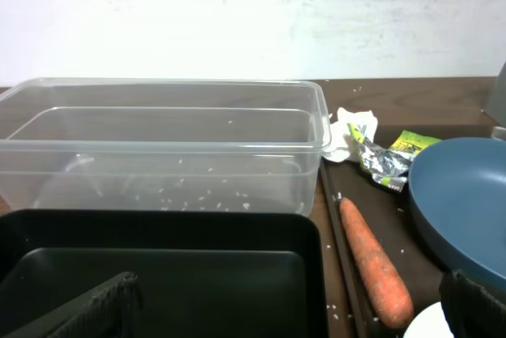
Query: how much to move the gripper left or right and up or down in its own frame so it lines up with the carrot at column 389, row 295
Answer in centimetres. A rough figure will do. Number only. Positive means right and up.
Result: 7, -11
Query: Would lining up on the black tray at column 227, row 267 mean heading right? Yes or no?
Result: no
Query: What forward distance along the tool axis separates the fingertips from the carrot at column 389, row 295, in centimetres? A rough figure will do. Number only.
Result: 10
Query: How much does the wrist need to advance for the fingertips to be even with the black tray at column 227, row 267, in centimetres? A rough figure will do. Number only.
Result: 14
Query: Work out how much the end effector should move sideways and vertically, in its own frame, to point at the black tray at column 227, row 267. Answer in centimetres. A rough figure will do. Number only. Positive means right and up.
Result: -6, -12
